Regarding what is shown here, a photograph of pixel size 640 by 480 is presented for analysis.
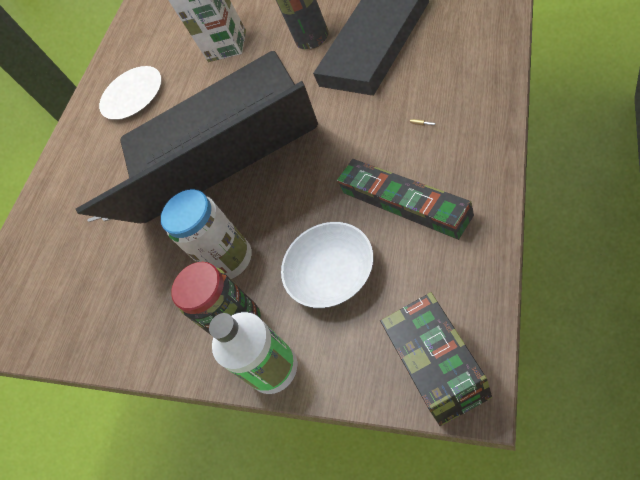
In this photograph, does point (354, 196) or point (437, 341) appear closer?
point (437, 341)

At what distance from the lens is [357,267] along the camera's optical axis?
0.78 meters

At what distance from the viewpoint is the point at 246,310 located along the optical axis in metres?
0.75

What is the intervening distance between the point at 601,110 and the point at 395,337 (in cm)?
130.8

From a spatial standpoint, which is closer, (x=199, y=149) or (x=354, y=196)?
(x=199, y=149)

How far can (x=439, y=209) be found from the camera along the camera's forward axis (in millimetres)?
743

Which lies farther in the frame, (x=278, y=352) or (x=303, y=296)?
(x=303, y=296)

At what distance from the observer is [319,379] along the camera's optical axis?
2.352ft

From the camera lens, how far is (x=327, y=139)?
0.92m

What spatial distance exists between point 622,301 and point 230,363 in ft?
3.49

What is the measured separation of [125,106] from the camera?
1150 millimetres

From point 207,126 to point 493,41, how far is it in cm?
50.8

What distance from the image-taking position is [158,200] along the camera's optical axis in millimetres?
880

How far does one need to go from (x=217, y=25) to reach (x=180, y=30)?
0.698ft

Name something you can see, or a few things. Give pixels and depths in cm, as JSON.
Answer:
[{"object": "bottle", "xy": [252, 352], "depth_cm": 64.3}, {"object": "plate", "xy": [130, 92], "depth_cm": 116.9}]

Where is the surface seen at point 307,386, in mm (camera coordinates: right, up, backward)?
(-16, -186, -717)

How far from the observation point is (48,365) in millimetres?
875

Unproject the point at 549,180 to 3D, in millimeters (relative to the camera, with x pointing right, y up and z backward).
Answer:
(631, 164, -1556)
